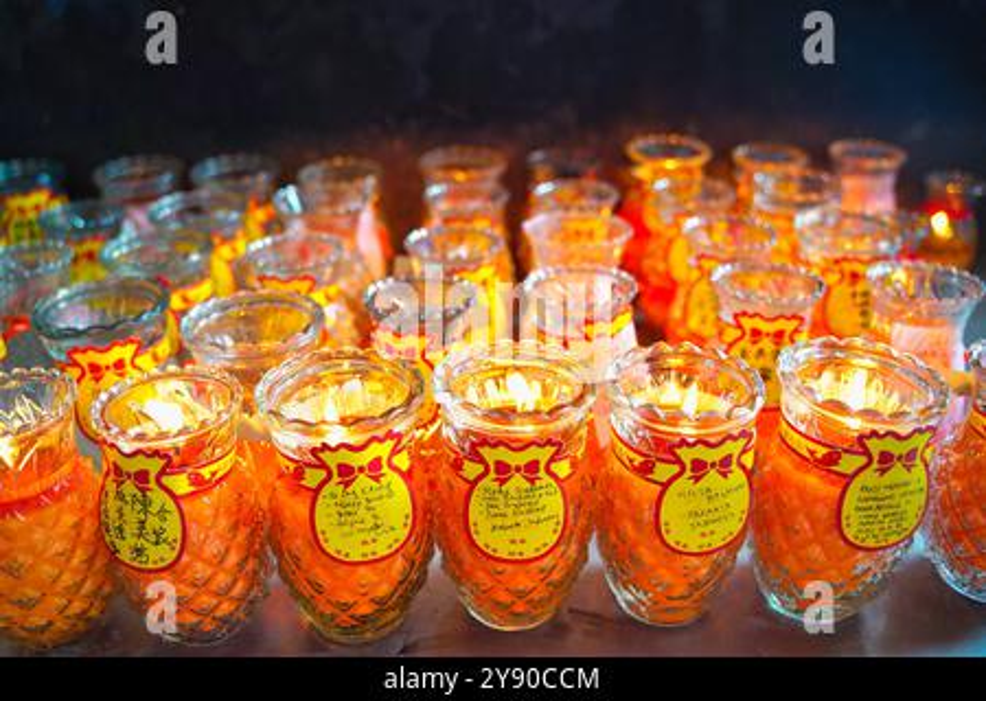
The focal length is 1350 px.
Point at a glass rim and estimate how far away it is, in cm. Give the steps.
Location: (158, 434)
Edge pixels: (93, 421), (242, 388)
Apparent size = sqrt((242 - 93)^2 + (421 - 388)^2) = 153 px
True size: about 6.8 cm
Distance = focal length * true size / apparent size = 1350 * 6.8 / 153 = 60.0 cm
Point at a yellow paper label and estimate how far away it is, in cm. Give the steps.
Location: (875, 483)
Edge pixels: (783, 421), (921, 518)
Apparent size = sqrt((921 - 783)^2 + (518 - 421)^2) = 169 px
True size: about 7.6 cm
Distance = focal length * true size / apparent size = 1350 * 7.6 / 169 = 60.7 cm
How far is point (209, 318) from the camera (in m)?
0.73
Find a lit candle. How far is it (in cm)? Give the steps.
Location: (675, 478)
Edge pixels: (660, 623), (691, 345)
Apparent size = sqrt((691 - 660)^2 + (623 - 345)^2) = 280 px
True size: about 12.8 cm
Distance = focal length * true size / apparent size = 1350 * 12.8 / 280 = 61.7 cm
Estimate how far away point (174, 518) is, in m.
0.60
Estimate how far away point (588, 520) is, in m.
0.64
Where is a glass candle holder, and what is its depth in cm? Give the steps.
Location: (349, 489)
Edge pixels: (336, 351), (360, 640)
Apparent size = sqrt((360 - 336)^2 + (640 - 351)^2) = 290 px
True size: about 13.3 cm
Distance = focal length * true size / apparent size = 1350 * 13.3 / 290 = 61.9 cm
